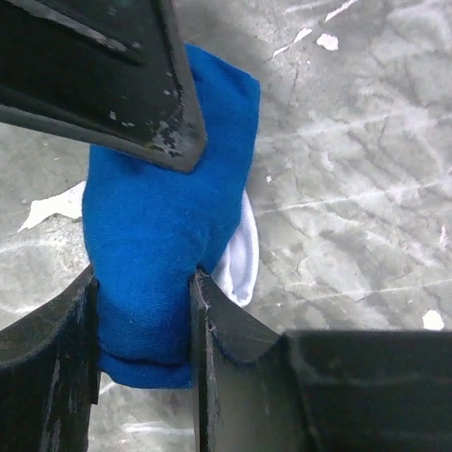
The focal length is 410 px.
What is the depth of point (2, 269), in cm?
18.5
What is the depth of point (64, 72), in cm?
9.5
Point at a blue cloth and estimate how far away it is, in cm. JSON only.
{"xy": [161, 214], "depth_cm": 12.5}
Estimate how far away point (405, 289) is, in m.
0.14
